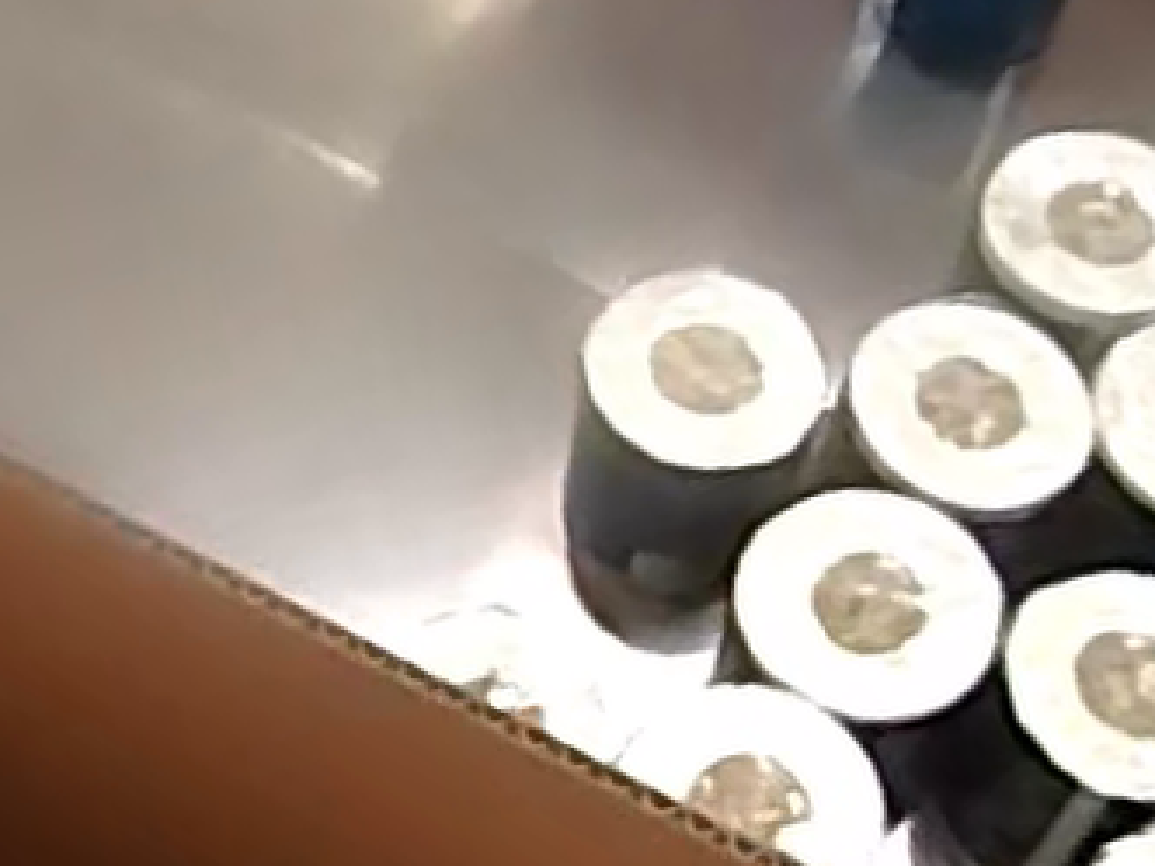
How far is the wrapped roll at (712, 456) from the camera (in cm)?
96.3
